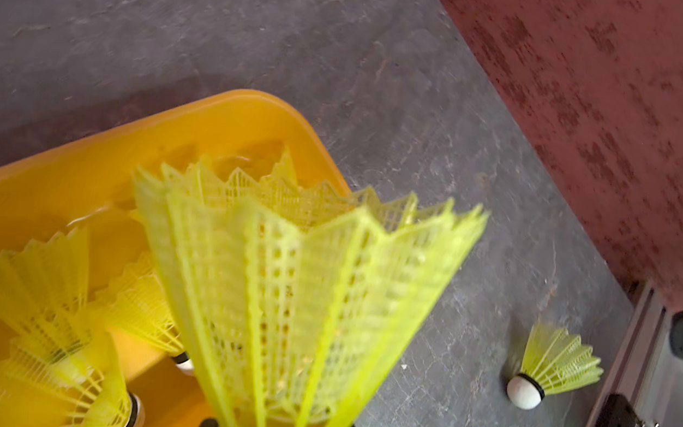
* **depth reading for the surface at [175, 348] (centimetres):** 20
* **sensor-to-surface at [635, 86] distance (centimetres):** 55
* **the surface at [42, 36] camera range (centimetres):** 24
* **farther one between the surface at [80, 100] and the surface at [383, 7]:** surface at [383, 7]
* **line length the surface at [490, 212] to the surface at [42, 36] (centimetres):** 48
* **the surface at [490, 212] distance to camera (centimetres):** 48
